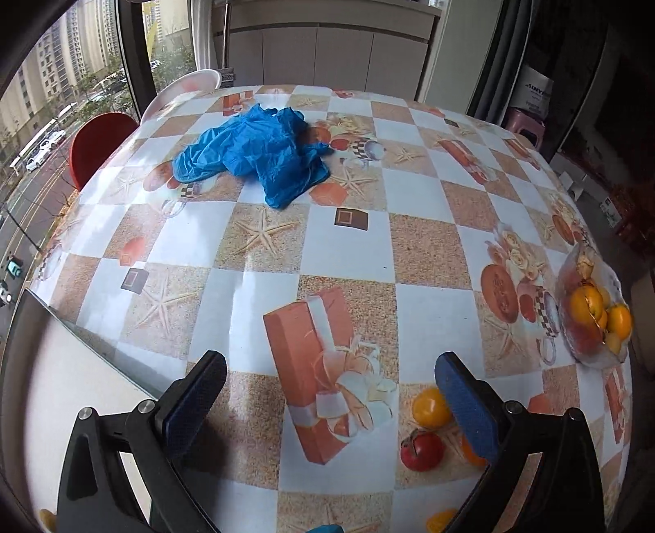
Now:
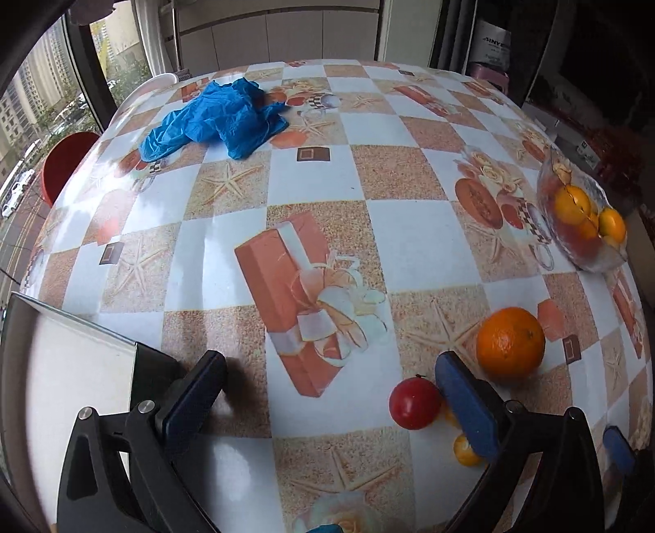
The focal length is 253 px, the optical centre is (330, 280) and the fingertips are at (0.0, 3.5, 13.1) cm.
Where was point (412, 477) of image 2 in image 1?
[387, 531]
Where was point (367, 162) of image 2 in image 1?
[403, 238]
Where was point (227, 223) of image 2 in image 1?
[258, 283]
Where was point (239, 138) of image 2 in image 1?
[279, 185]
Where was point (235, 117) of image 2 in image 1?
[277, 160]
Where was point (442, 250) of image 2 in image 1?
[456, 344]
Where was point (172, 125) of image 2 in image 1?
[209, 146]
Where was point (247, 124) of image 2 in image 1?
[288, 169]
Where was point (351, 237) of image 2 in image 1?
[376, 323]
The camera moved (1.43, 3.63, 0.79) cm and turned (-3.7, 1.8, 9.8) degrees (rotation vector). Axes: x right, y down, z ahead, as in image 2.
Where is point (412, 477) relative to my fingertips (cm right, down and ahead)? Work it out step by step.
Match in image 1: (387, 531)
Lens distortion: too large to triangulate
Depth ≈ 8.8 cm
Right of the camera ≈ 3.9 cm
Down from the camera ≈ 9.3 cm
Offset = (right, down, depth) - fingertips = (3.9, 9.3, 8.8) - (0.0, 3.5, 13.1) = (3.9, 5.8, -4.3) cm
Is that point where the fingertips would close? no
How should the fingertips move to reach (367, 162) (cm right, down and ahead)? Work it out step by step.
Match in image 1: (403, 238)
Lens distortion: too large to triangulate
Depth ≈ 17.6 cm
Right of the camera ≈ 2.8 cm
Down from the camera ≈ -8.9 cm
Offset = (right, down, depth) - fingertips = (2.8, -8.9, 17.6) - (0.0, 3.5, 13.1) = (2.8, -12.4, 4.5) cm
Is that point where the fingertips would close? no
